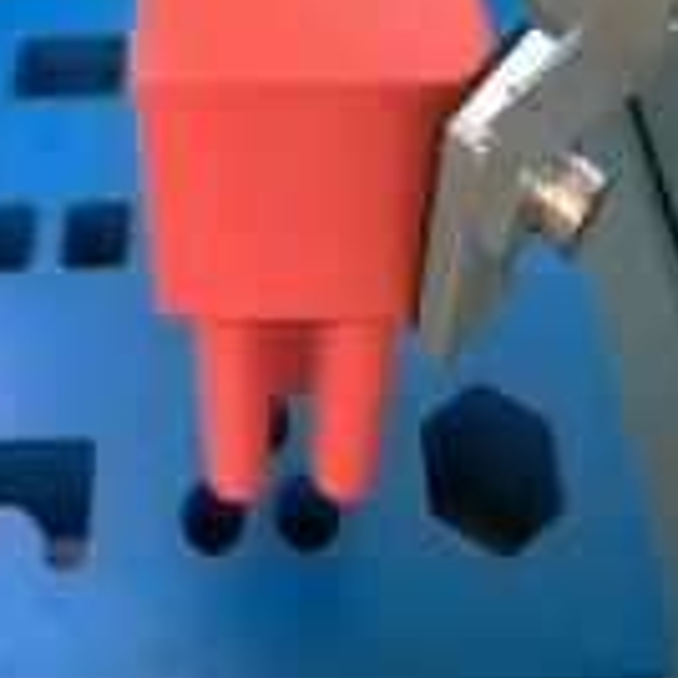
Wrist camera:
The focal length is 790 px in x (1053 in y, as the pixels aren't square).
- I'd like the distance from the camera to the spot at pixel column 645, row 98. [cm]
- Estimated at 37.3 cm.
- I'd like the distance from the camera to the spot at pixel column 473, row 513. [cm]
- Estimated at 27.7 cm.
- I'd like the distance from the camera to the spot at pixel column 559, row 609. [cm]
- Estimated at 21.2 cm.
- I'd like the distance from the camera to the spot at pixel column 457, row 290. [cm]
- Estimated at 12.4 cm.
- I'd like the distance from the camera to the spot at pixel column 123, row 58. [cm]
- Estimated at 31.7 cm.
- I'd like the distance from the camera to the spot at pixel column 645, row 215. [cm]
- Estimated at 35.1 cm.
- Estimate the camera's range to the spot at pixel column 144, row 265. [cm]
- Somewhere near 25.7 cm.
